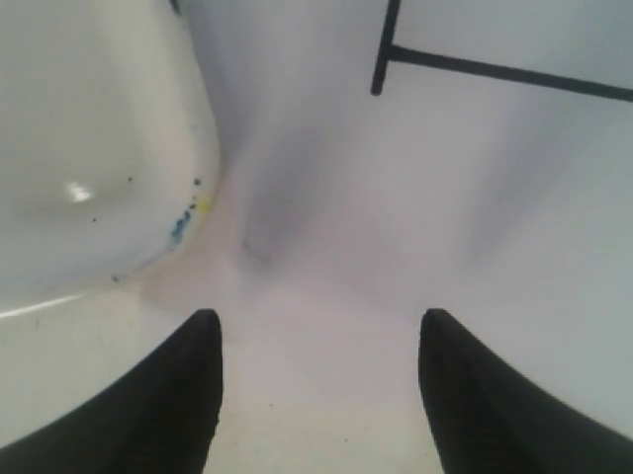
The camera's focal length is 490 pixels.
(1) The surface at column 510, row 350 further away than the surface at column 514, row 400? Write 1 for yes and 0 for no.
Solution: 1
(2) I'd like to know which is nearer the camera: the surface at column 163, row 374 or the surface at column 29, row 270.
Solution: The surface at column 163, row 374.
(3) From the camera, how far is the surface at column 346, row 269? (Unit: meters)
Solution: 0.134 metres.
